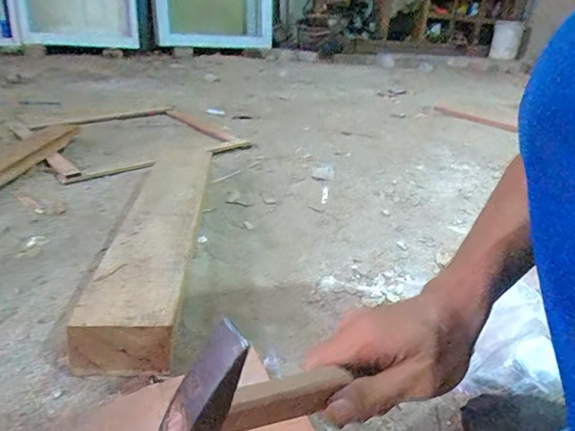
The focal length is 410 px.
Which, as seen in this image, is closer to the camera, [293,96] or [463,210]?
[463,210]

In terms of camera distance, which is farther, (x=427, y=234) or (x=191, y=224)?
(x=427, y=234)

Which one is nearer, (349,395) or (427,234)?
(349,395)

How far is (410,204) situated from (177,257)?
2.116 feet

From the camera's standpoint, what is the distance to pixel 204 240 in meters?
0.77

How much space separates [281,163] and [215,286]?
608mm

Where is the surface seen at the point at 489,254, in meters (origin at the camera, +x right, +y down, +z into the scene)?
(0.163, 0.031, 0.331)

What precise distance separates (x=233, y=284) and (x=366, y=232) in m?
0.34

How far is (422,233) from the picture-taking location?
88.5cm

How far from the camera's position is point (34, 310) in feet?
1.87

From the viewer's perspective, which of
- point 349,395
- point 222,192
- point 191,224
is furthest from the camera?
point 222,192

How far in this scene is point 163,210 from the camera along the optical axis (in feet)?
2.34

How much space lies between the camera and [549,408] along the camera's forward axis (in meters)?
0.49

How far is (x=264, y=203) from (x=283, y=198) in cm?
6.0

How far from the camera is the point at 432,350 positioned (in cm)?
26.4

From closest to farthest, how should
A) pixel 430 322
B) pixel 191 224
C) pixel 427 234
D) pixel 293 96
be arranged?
pixel 430 322 → pixel 191 224 → pixel 427 234 → pixel 293 96

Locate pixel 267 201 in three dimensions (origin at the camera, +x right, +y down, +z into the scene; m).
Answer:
(-0.046, -0.032, 0.952)

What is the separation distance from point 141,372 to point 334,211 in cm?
56.2

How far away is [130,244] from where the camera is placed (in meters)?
0.59

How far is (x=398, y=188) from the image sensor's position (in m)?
1.10

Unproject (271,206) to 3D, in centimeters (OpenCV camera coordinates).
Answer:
(-3.7, -2.0, 93.0)

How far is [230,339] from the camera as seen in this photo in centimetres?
17.6

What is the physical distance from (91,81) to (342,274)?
2.07 metres
